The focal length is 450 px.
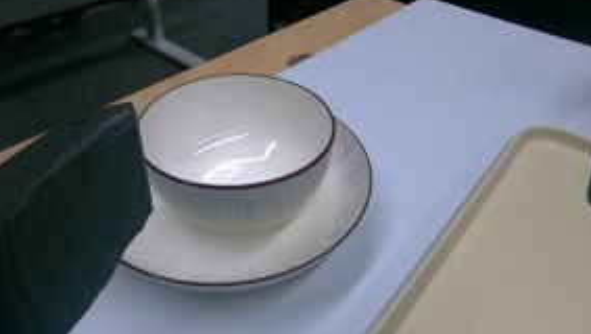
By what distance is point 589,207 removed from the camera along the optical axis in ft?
1.030

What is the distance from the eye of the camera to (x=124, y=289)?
0.877ft

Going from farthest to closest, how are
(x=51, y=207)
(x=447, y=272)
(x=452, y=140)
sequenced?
1. (x=452, y=140)
2. (x=447, y=272)
3. (x=51, y=207)

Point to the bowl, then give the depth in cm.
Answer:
[239,145], 33.7 cm

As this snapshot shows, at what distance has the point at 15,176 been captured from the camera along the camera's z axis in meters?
0.065

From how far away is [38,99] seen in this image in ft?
5.198

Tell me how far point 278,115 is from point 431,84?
20.7 cm

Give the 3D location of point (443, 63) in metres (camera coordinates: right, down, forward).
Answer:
(0.165, -0.115, 0.482)

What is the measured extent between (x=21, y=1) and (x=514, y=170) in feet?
5.256

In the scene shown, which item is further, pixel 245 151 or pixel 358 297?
pixel 245 151

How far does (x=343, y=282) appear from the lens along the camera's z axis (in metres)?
0.270

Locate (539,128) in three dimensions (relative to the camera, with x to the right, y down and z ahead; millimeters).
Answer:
(210, -33, 369)

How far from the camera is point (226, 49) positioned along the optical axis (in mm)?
1880

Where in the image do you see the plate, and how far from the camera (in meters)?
(316, 230), 0.287 meters

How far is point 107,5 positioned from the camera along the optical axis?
2171 millimetres

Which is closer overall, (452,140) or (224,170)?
(224,170)

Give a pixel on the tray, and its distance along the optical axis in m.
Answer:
(544, 293), 0.261 m

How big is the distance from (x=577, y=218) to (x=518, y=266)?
2.86 inches

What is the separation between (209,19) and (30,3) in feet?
2.593

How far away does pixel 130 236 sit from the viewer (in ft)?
0.281
